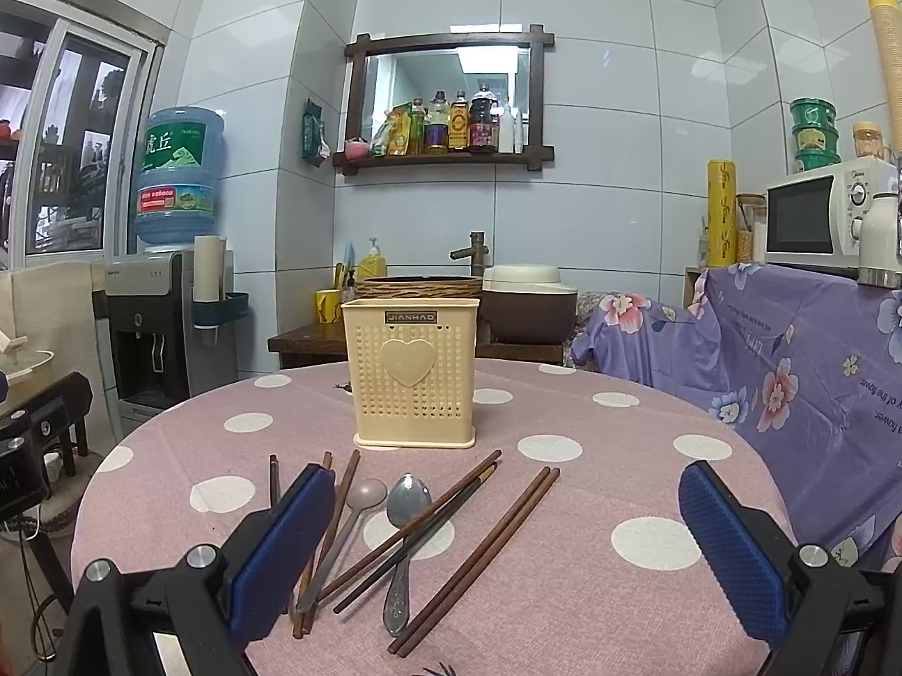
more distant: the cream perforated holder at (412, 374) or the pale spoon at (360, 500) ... the cream perforated holder
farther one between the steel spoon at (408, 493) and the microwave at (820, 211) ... the microwave
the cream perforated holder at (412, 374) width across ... 12.8 centimeters
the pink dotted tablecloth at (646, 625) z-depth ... 19.8 centimeters
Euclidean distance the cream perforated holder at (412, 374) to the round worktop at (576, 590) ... 26.9 centimeters
